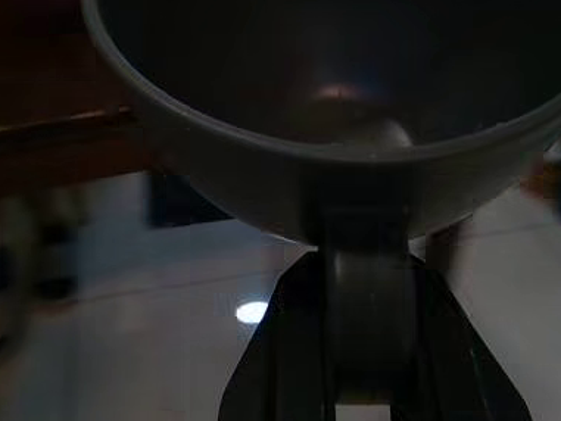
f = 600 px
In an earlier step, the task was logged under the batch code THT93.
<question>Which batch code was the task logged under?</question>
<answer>THT93</answer>
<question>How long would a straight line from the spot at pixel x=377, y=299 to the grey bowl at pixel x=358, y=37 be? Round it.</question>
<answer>9cm</answer>
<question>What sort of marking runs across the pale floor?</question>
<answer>Thin darker lines run across it, like the joints between tiles.</answer>
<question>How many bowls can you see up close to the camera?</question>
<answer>One</answer>
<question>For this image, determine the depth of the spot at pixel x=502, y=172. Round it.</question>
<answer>9cm</answer>
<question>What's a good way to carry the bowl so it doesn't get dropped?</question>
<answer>Grip it firmly and move slowly</answer>
